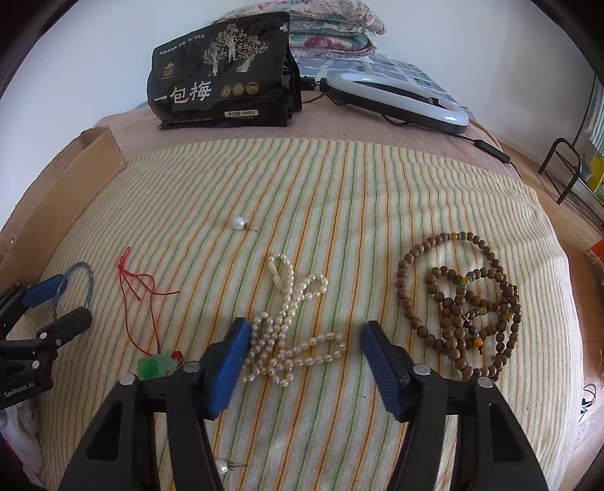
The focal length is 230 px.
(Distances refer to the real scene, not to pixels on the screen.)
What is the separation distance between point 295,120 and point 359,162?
0.126 meters

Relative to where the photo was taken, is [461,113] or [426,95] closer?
[461,113]

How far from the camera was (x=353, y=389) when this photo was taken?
0.101m

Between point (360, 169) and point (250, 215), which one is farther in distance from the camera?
point (360, 169)

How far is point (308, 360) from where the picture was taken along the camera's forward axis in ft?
0.357

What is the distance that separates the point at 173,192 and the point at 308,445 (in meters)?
0.217

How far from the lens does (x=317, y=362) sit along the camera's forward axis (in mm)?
109

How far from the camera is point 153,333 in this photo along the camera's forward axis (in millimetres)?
115

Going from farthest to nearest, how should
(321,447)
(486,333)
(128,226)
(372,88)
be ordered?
(372,88) > (128,226) > (486,333) > (321,447)

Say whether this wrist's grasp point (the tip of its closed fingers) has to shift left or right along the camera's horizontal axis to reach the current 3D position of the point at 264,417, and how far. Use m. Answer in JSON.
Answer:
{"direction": "left", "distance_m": 0.020}

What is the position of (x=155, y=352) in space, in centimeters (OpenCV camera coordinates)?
(-8.8, 5.3, 11.0)

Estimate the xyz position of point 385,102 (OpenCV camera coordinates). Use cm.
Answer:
(10.6, -20.6, 23.5)

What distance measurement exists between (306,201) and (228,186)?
0.224 ft

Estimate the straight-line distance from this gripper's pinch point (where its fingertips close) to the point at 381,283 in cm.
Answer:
5.1

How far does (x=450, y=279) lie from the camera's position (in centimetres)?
12.9

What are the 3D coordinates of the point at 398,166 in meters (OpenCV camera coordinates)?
(0.088, -0.089, 0.190)

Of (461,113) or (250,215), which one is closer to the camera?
(250,215)

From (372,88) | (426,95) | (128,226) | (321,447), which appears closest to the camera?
(321,447)

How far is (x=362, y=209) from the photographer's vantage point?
6.30 inches

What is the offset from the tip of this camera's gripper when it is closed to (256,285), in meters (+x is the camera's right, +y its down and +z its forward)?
(-0.028, -0.023, 0.003)

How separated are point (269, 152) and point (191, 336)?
0.176 m

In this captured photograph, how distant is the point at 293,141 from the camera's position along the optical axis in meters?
0.213

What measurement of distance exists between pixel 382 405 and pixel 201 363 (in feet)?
0.286

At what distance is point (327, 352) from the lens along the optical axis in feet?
0.364

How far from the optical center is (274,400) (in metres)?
0.099

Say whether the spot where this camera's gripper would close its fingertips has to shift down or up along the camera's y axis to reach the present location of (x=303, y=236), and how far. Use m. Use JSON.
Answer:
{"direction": "up", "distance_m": 0.053}

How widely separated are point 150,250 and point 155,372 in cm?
9.0
